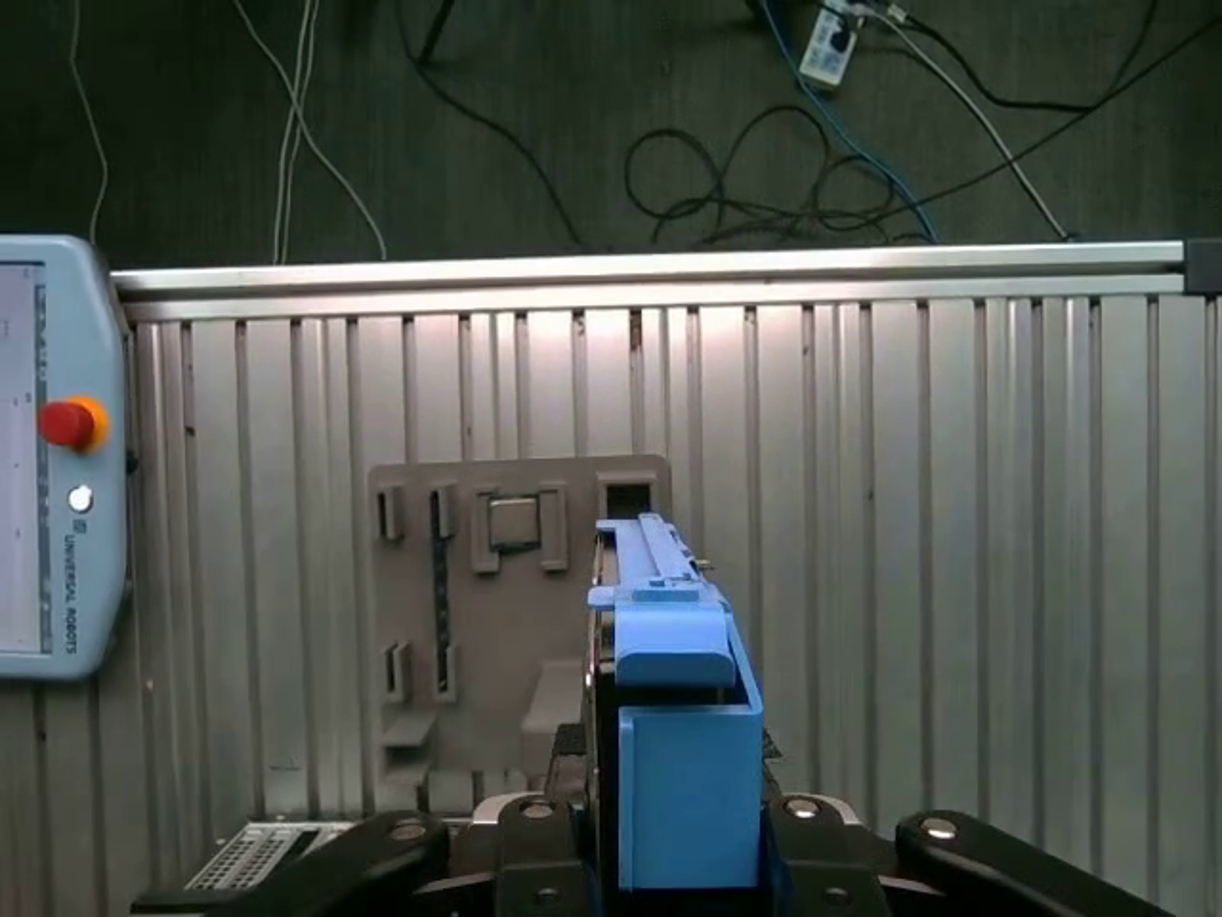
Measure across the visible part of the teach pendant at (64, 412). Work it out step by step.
Physical span: about 29.5 cm
Edge pixels: (64, 235), (64, 679)
Span in pixels = 679 - 235 = 444 px
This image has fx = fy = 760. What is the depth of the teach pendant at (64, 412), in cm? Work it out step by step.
Depth = focal length * physical span / span in pixels = 760 * 29.5 / 444 = 50.5 cm
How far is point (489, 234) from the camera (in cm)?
137.5
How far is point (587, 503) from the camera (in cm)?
52.2
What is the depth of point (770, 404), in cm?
52.9
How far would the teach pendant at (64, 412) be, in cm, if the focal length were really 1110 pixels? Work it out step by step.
Depth = focal length * physical span / span in pixels = 1110 * 29.5 / 444 = 73.8 cm
